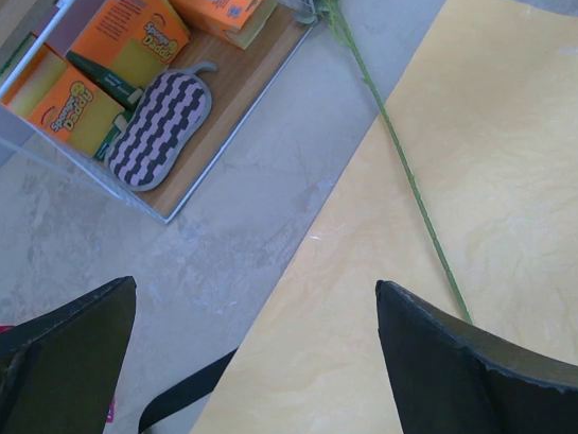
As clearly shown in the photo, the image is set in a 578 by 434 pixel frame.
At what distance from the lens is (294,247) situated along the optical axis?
1.416 feet

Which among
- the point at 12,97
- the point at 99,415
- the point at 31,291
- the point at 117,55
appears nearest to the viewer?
the point at 99,415

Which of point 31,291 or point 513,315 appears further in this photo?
point 31,291

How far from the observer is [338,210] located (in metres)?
0.426

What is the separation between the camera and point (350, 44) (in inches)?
18.64

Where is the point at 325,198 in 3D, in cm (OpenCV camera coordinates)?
(3.8, -1.9, 43.7)

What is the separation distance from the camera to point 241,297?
431mm

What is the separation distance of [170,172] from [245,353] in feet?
0.716

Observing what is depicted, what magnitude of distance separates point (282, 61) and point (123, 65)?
18.1cm

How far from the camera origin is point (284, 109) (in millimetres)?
476

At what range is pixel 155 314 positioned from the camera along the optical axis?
448 mm

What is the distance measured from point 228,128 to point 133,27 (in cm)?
15.1

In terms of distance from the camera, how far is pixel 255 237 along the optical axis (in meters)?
0.444

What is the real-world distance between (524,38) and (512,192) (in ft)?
0.552

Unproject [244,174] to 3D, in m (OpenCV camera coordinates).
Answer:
(-0.051, -0.048, 0.467)

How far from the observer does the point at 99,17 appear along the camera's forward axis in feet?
1.522

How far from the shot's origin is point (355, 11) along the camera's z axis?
488 mm

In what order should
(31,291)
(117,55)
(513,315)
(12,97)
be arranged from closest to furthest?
(513,315), (12,97), (117,55), (31,291)

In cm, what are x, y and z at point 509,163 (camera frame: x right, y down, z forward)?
(21.1, -5.1, 40.0)

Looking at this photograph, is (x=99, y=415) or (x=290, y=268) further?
(x=290, y=268)

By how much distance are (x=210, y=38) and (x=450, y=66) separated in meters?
0.283

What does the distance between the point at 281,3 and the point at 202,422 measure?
47.6 cm

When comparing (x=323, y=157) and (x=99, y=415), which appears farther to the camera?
(x=323, y=157)
